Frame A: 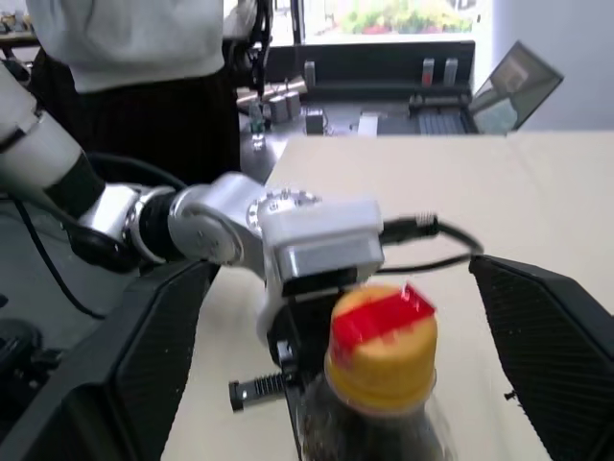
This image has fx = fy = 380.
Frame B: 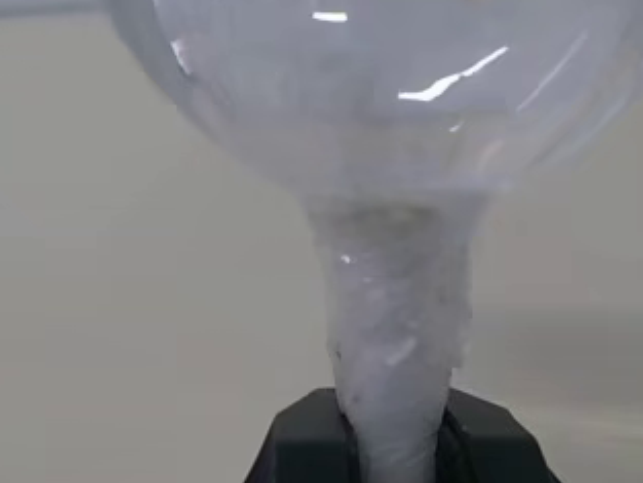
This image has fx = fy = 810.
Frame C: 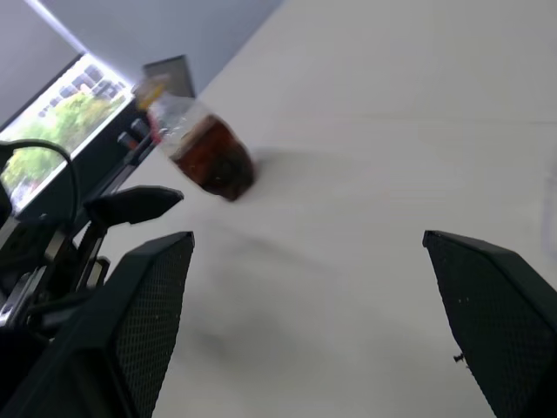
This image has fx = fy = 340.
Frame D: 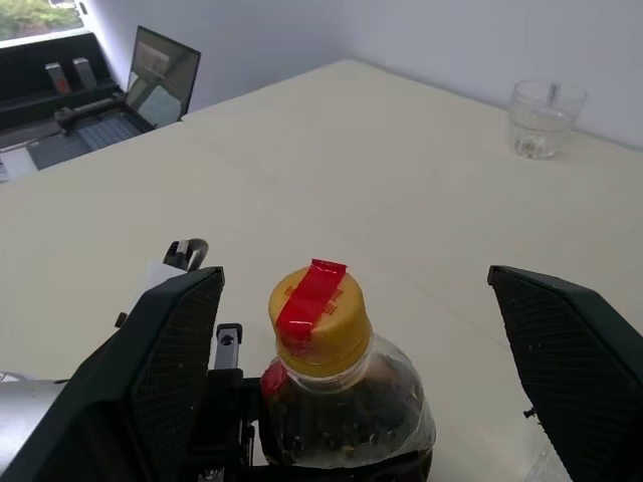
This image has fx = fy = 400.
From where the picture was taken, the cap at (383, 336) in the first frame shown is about 0.094 m away.
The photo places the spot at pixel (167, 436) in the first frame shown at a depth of 0.073 m.
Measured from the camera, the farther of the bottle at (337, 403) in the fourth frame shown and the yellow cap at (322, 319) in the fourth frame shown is the bottle.
